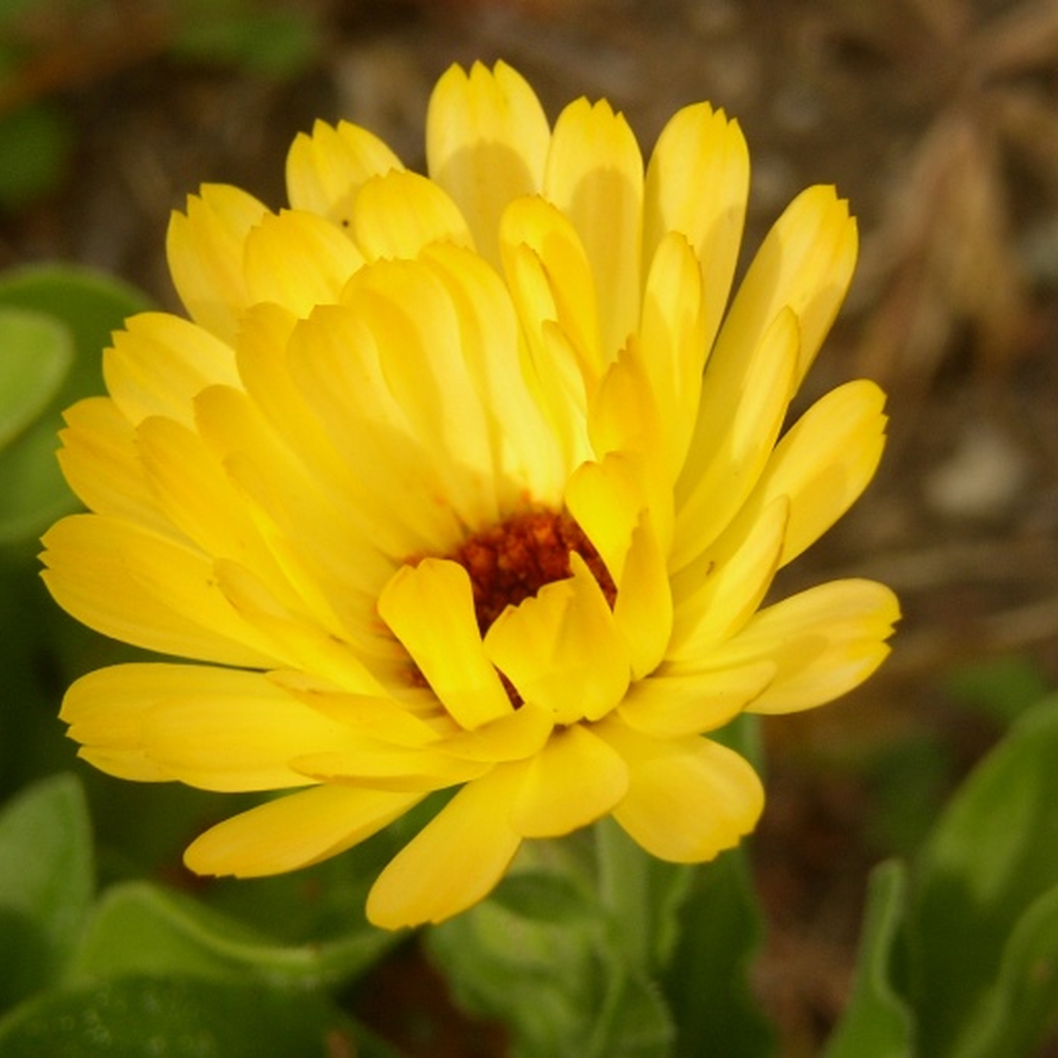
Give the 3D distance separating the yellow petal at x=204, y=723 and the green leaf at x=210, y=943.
~3.8 cm
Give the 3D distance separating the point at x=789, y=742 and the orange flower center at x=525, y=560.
~10.6 cm
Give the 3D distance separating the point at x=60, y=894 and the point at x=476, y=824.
~6.4 cm
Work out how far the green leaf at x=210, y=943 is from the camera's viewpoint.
20.4 cm.
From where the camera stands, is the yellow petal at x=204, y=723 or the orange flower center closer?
It looks like the yellow petal is nearer.
